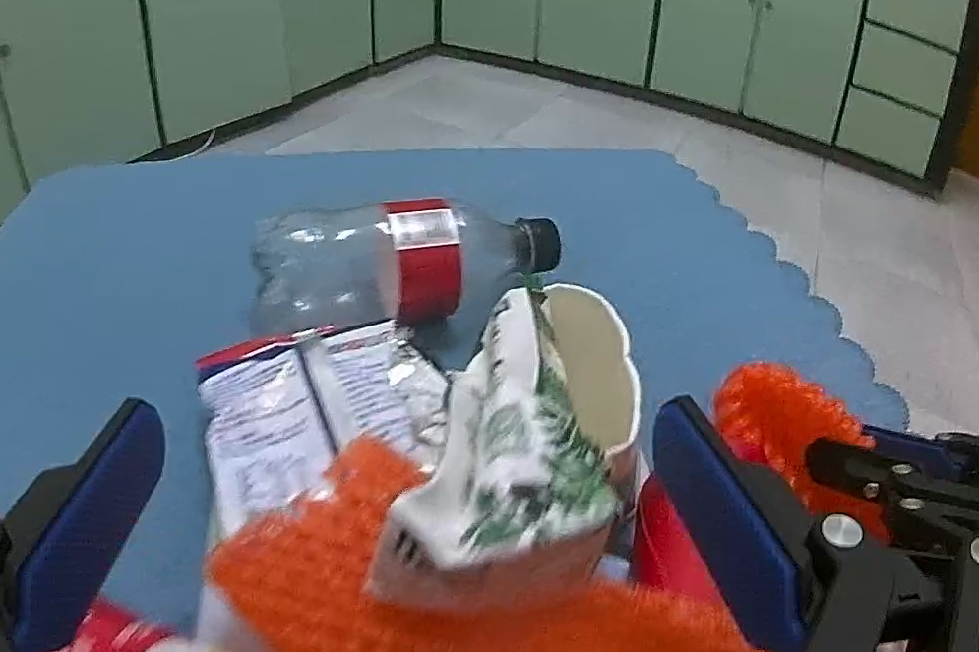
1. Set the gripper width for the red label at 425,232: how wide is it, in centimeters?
I'd estimate 3.0 centimeters.
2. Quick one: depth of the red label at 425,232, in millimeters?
I'd say 281 millimeters.
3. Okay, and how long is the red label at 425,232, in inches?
Best guess, 2.3 inches.
